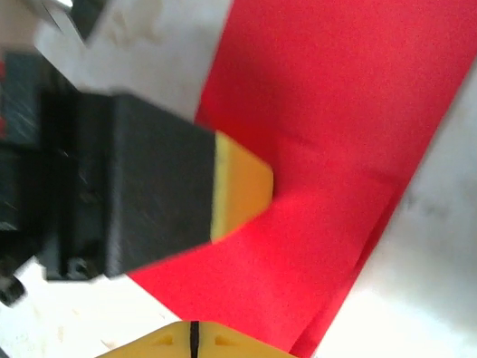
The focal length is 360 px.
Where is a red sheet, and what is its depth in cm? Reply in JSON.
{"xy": [335, 79], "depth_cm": 12.8}
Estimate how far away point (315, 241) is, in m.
0.14
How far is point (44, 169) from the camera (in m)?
0.10
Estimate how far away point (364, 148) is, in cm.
12.3
